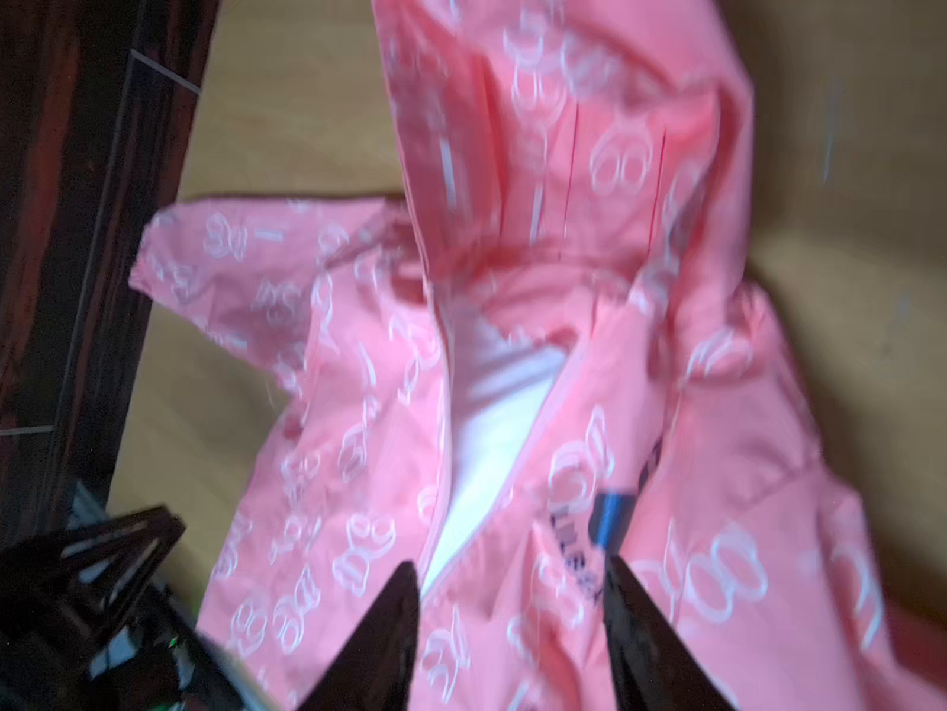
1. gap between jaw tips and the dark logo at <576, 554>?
6.1 inches
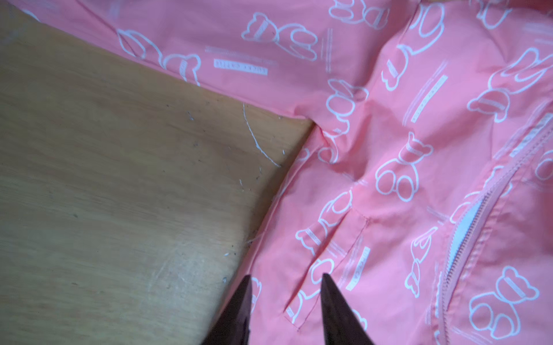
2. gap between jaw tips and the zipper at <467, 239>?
9.0 inches
